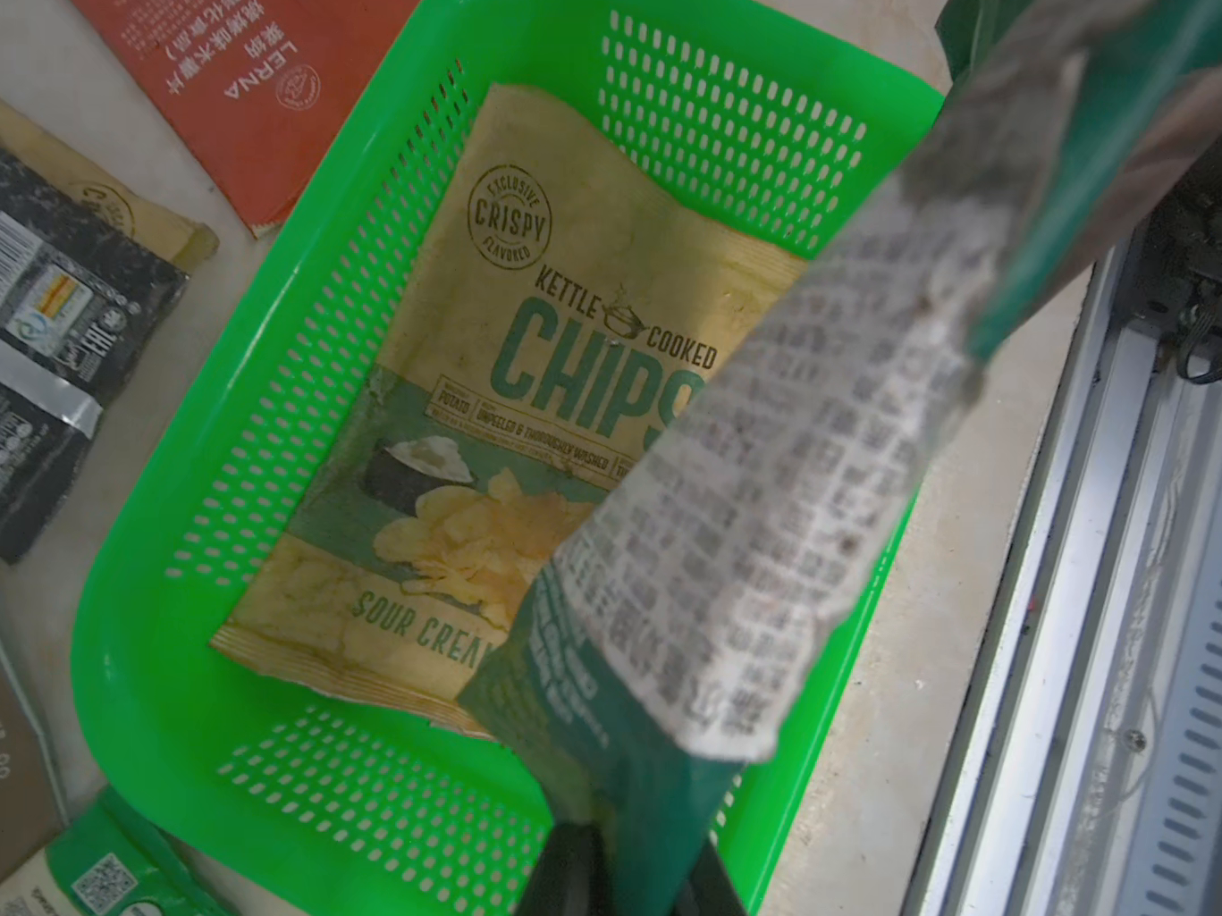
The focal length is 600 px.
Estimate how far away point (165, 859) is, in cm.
27.4
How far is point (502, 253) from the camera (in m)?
0.302
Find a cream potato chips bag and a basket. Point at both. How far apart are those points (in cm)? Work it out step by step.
Cream potato chips bag: pixel (585, 301), depth: about 31.9 cm
Basket: pixel (388, 819), depth: about 23.7 cm
Gap in the image plane: about 22.8 cm
Depth gap = 31.9 - 23.7 = 8.2 cm
Total distance = sqrt(gap in the image plane^2 + depth gap^2) = sqrt(22.8^2 + 8.2^2) = 24.2 cm
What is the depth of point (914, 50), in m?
0.364
